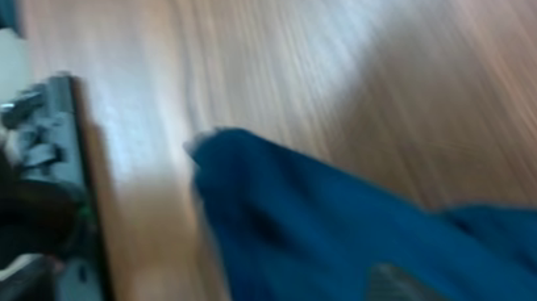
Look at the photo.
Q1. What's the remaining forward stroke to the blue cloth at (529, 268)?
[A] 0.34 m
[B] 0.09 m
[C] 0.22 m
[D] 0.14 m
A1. D

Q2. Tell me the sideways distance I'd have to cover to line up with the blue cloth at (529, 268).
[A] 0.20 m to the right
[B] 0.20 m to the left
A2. A

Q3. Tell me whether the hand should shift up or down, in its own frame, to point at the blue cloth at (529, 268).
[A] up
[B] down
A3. B

